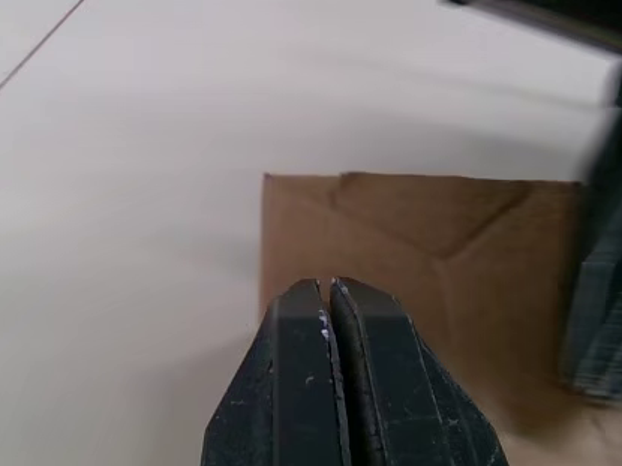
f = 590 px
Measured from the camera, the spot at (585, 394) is 9.7cm away.
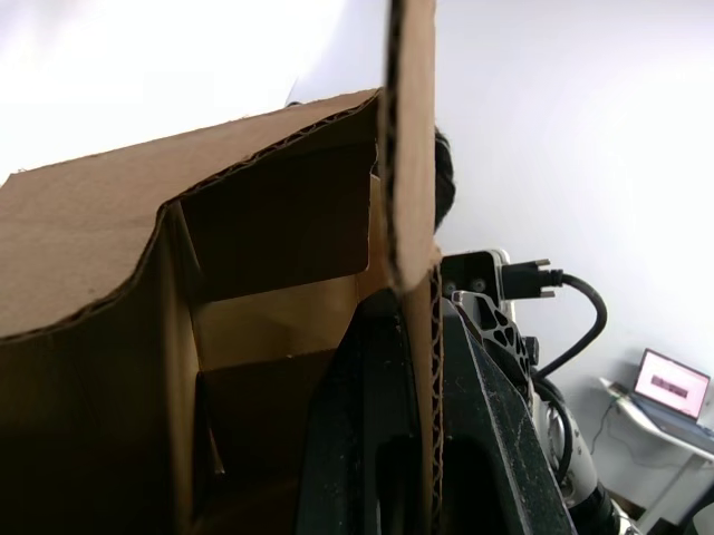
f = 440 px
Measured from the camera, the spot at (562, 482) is 29.4cm away.
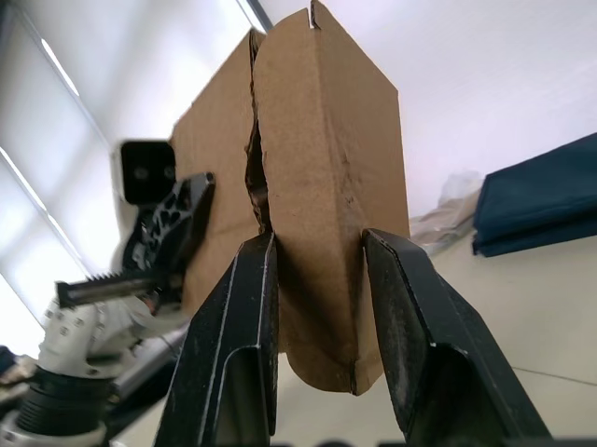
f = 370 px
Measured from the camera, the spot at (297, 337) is 10.2cm away.
